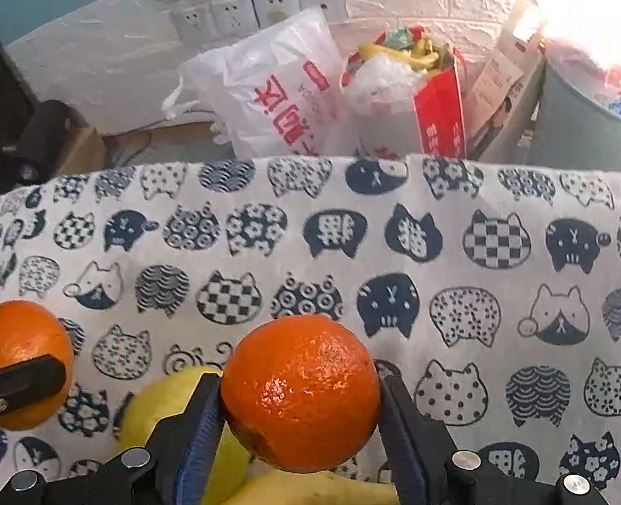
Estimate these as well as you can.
[request] Could you estimate how much farther point (373, 118) is from the camera than point (338, 294)? Answer in a sentence.
[reply] Point (373, 118) sits 31.4 centimetres further back.
[request] What's the range from the camera to point (5, 106)? Answer in a sentence.
[reply] It's about 72.6 centimetres away.
[request] Between point (599, 343) and point (5, 106), what's the distance? Tell me briefly.
[reply] Somewhere around 119.2 centimetres.
[request] Check if point (233, 398) is closer to camera than point (599, 343). (Y/N)
[reply] Y.
[request] Out of point (540, 284) and point (438, 423), which one is the farther away? Answer in a sentence.
[reply] That's point (540, 284).
[request] Measure how far point (373, 118) and point (438, 423) are from each other. Tell me briefly.
[reply] Estimated: 51.2 centimetres.
